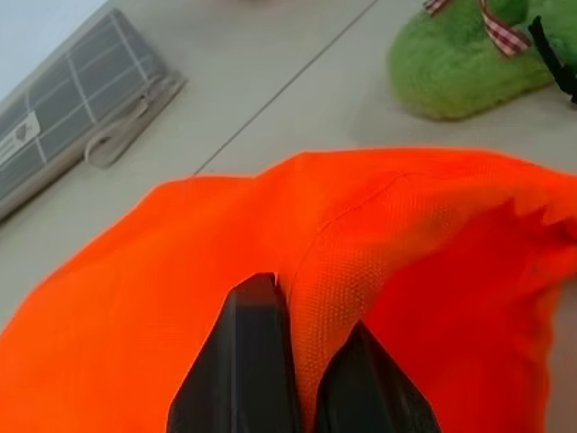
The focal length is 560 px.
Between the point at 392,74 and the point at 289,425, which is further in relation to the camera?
the point at 392,74

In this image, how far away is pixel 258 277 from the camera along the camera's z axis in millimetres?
82

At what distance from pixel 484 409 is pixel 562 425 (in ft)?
0.049

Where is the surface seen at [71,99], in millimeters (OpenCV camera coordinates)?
(-151, -82, 376)

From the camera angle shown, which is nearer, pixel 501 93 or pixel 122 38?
pixel 501 93

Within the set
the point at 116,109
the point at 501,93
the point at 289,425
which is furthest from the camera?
the point at 116,109

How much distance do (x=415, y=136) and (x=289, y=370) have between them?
5.79 inches

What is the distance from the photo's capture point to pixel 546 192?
10.0 centimetres

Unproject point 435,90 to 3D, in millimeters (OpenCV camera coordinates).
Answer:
(47, -41, 191)

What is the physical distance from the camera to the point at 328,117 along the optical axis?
23.2 cm

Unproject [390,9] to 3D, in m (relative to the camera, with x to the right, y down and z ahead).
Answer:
(0.045, -0.093, 0.262)

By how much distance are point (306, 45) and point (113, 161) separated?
0.124 m

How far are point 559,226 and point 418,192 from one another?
1.95 inches

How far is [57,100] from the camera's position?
387 mm

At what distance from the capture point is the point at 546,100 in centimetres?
17.9

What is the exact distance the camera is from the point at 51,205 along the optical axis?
322 mm

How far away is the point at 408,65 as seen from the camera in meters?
0.199

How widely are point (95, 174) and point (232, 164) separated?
0.366 ft

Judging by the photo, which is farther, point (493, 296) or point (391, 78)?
point (391, 78)

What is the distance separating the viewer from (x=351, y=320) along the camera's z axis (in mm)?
70

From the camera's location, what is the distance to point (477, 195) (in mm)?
81

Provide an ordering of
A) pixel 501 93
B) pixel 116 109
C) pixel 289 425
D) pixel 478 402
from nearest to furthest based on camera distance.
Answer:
pixel 289 425, pixel 478 402, pixel 501 93, pixel 116 109
